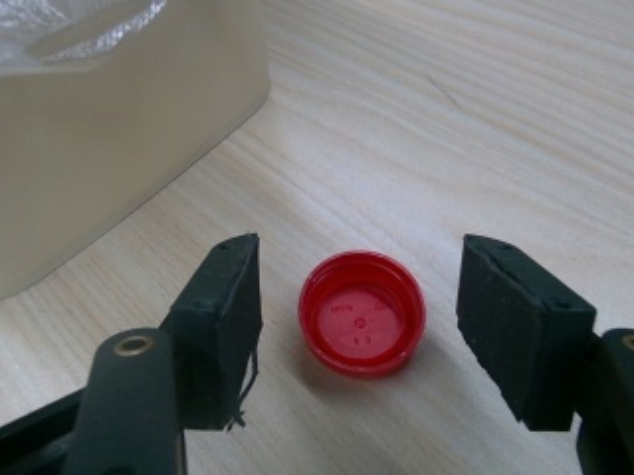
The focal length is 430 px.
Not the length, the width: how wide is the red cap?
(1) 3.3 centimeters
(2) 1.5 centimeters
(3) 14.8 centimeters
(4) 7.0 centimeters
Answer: (1) 3.3 centimeters
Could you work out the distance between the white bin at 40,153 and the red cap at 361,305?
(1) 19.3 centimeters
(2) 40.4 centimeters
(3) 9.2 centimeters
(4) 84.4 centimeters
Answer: (3) 9.2 centimeters
